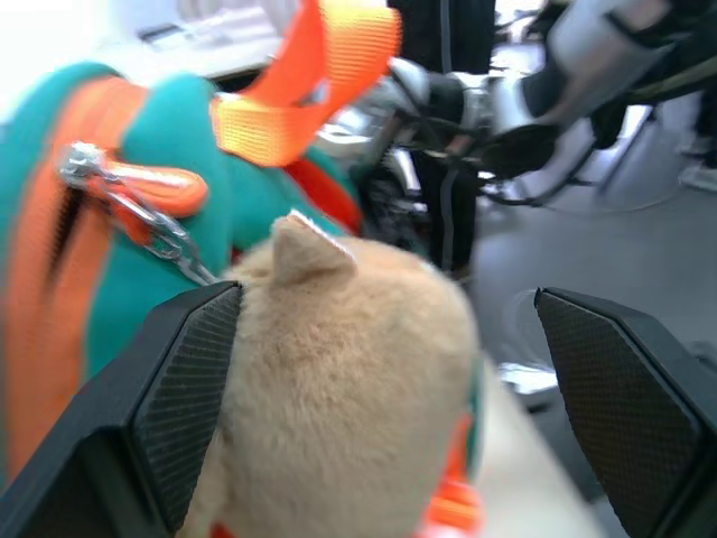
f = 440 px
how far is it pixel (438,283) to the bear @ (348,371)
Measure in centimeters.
about 3.4 centimetres
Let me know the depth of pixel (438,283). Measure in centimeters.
about 11.3 centimetres
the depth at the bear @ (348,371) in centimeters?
about 9.5 centimetres
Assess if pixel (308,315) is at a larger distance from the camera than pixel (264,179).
no
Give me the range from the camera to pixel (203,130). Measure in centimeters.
about 11.7 centimetres
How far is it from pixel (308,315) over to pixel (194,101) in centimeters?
about 7.0 centimetres
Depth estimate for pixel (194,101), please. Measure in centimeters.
about 12.0 centimetres
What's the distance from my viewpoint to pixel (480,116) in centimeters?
about 33.0 centimetres
